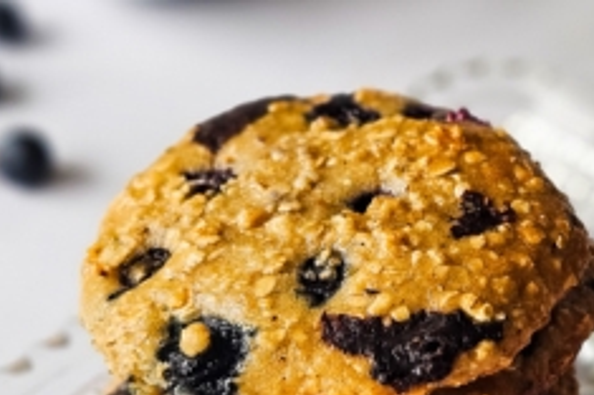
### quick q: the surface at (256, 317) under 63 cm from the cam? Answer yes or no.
yes

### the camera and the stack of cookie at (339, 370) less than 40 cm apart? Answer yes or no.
yes

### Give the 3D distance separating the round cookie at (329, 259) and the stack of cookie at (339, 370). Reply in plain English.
Looks like 2.0 cm.

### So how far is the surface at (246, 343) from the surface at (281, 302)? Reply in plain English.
Straight line: 0.8 cm.

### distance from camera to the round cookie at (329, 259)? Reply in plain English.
Close to 28.7 cm.

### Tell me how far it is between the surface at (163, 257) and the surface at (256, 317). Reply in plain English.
roughly 2.3 cm

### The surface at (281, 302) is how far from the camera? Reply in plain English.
Its depth is about 28.2 cm.

